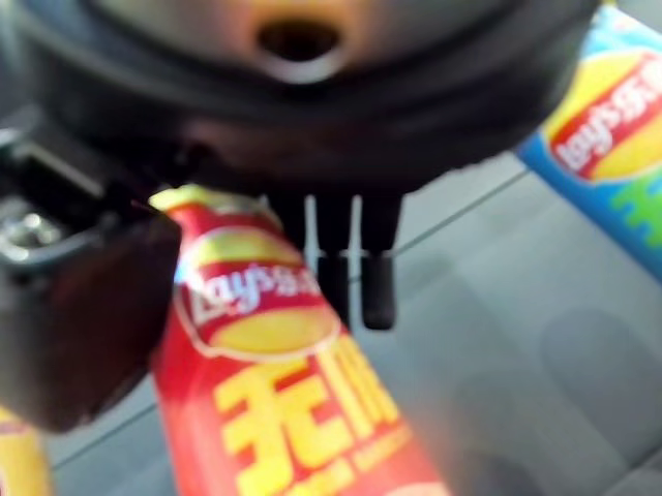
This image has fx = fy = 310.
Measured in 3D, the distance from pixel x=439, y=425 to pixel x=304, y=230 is 0.178 meters.
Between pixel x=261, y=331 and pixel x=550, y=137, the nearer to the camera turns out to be pixel x=261, y=331.
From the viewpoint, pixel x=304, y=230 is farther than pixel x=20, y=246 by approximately 0.076 meters.
